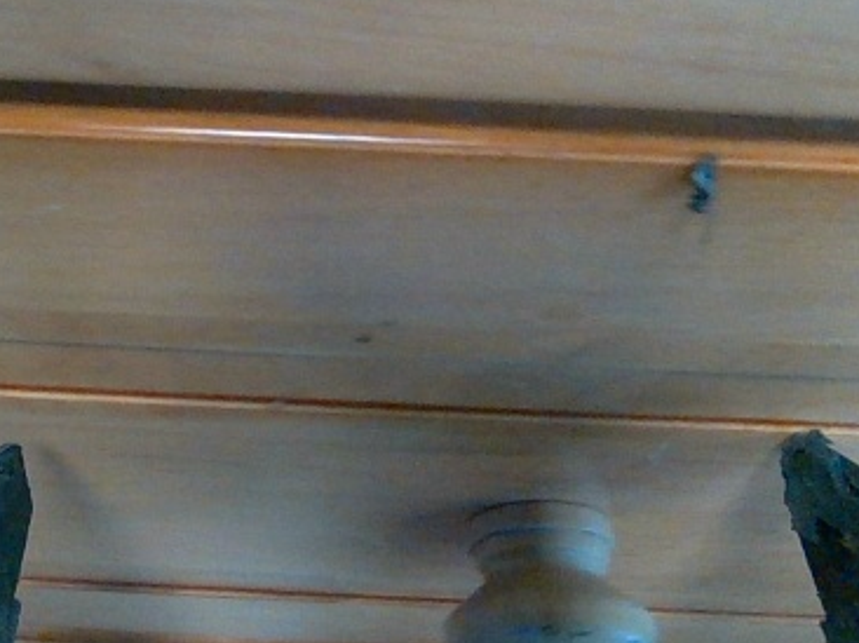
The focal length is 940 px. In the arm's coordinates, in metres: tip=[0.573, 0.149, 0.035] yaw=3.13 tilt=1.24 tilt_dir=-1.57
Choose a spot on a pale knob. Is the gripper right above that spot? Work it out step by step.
Pale knob: at (548, 594)
Spot straight below the gripper: (389, 469)
Offset right in the image ≈ 0.018 m
Offset up in the image ≈ -0.008 m
Image right, in the arm's axes = (cos(yaw), sin(yaw)) = (cos(3.13), sin(3.13)) = (-1.000, 0.012)
Image up, in the arm's axes = (-sin(yaw), cos(yaw)) = (-0.012, -1.000)
Move = offset right × image right + offset up × image up = 0.018 × (-1.000, 0.012) + (-0.008) × (-0.012, -1.000) = (-0.018, 0.008) m
Target = tip + move = (0.573, 0.149) + (-0.018, 0.008) = (0.555, 0.157) m
Length of the move = √((-0.018)² + 0.008²) = 0.01970 m
Lined up (within 0.02 m)? 0.01970 < 0.02, so yes
